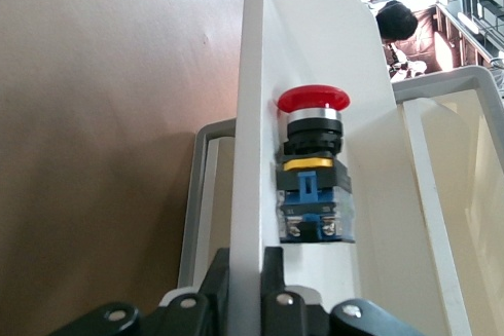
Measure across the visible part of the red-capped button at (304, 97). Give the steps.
Real size ≈ 4.1 cm
Edges: (278, 99), (347, 96)
Apparent size = √((347 - 278)² + (99 - 96)²) = 69 px
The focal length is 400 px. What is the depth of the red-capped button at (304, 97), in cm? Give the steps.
Depth = focal length · real size / apparent size = 400 · 4.1 / 69 = 23.8 cm
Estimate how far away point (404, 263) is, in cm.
32.9
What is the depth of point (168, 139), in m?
0.37
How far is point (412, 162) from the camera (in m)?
0.35
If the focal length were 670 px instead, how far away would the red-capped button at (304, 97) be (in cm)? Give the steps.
Depth = focal length · real size / apparent size = 670 · 4.1 / 69 = 39.8 cm
